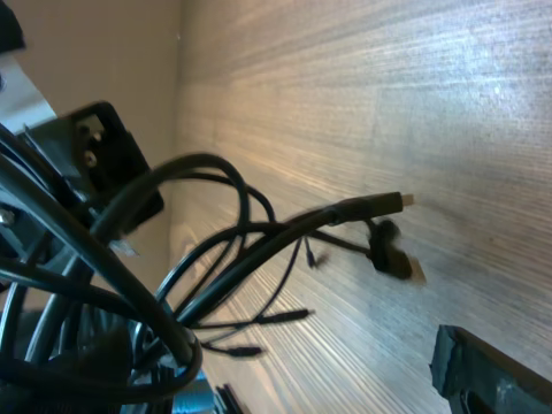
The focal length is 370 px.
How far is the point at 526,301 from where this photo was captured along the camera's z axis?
0.196m

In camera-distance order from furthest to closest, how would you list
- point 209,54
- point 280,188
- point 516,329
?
point 209,54, point 280,188, point 516,329

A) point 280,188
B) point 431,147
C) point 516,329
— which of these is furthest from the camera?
point 280,188

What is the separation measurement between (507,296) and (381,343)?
4.54 inches

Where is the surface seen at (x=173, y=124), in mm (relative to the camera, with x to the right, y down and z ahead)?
(-225, -181, 826)

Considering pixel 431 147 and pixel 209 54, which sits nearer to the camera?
pixel 431 147

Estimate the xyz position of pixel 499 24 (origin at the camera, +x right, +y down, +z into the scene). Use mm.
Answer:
(127, -104, 205)

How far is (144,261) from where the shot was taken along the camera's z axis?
0.886 meters

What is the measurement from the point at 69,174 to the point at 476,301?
0.741 feet

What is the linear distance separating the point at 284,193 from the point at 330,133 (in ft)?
0.328

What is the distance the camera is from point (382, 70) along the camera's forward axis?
0.935 ft

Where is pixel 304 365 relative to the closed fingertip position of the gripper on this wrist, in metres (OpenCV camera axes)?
(0.027, 0.132, 0.298)

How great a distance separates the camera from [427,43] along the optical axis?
24.8cm

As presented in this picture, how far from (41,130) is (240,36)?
0.407 m

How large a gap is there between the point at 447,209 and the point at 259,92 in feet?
0.993

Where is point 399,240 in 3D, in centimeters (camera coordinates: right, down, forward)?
(9.2, 2.5, 27.3)

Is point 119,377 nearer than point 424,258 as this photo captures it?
Yes

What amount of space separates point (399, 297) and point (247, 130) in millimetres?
311

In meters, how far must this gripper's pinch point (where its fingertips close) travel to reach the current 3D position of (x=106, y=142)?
0.166

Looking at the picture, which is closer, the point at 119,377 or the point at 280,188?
the point at 119,377

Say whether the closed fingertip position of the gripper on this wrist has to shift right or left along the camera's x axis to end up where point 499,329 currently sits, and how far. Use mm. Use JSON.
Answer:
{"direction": "right", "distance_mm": 126}

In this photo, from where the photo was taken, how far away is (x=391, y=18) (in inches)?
10.85

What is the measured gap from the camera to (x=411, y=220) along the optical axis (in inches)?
10.35

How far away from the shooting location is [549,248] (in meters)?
0.185

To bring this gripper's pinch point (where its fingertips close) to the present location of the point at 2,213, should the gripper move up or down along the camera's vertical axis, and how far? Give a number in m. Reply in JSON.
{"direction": "up", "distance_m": 0.032}

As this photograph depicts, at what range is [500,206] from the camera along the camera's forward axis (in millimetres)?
207

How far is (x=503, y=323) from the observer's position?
207mm
